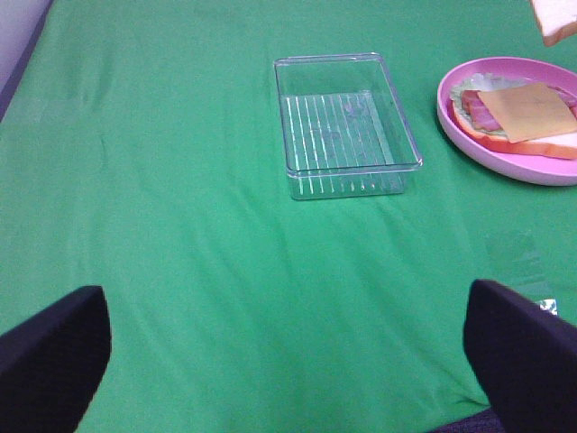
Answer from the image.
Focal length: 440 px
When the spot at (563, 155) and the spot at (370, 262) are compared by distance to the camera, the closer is the spot at (370, 262).
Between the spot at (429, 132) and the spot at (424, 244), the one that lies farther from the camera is the spot at (429, 132).
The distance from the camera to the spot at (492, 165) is 47.4 cm.
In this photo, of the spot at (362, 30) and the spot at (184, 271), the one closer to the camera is the spot at (184, 271).
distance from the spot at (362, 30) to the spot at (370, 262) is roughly 40.3 cm
